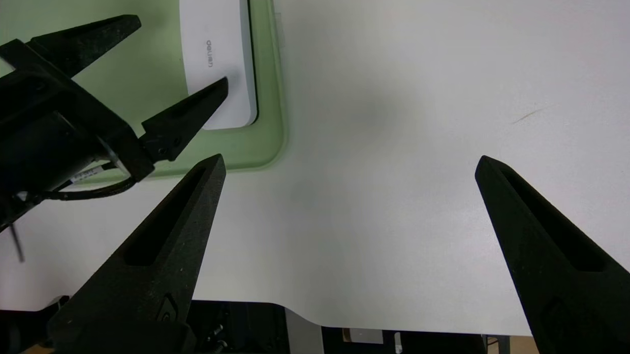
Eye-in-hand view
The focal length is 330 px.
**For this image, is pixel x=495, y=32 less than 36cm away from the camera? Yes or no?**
yes

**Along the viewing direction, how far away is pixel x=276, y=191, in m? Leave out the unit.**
0.327

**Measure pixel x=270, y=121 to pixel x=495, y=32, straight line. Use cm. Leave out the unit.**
20.4

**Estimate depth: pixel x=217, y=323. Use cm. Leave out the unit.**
50.4

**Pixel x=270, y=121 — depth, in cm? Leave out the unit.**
31.8

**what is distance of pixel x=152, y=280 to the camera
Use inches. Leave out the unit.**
2.7

